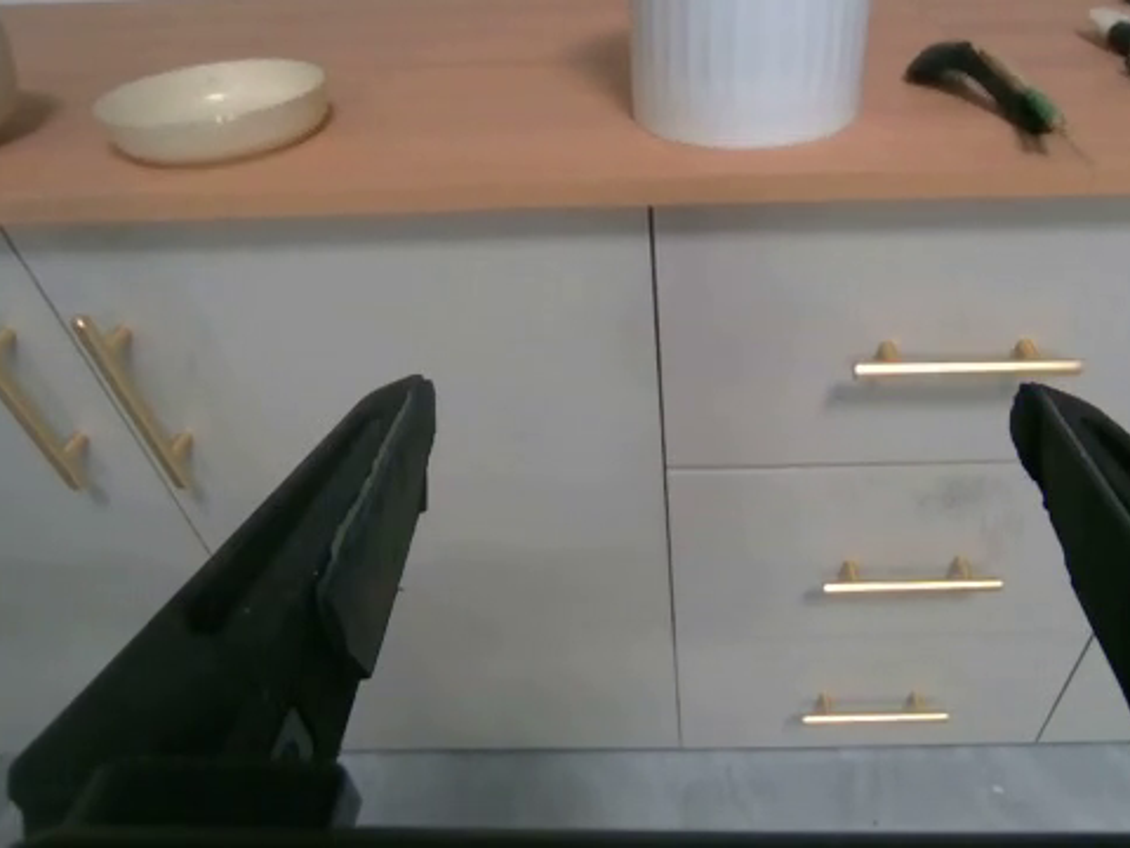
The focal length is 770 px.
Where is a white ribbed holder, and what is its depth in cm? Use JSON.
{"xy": [747, 62], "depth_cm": 41.7}
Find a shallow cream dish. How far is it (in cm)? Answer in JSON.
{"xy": [243, 126], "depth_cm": 43.7}
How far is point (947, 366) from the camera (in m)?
0.52
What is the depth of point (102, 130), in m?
0.49
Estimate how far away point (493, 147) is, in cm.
45.2
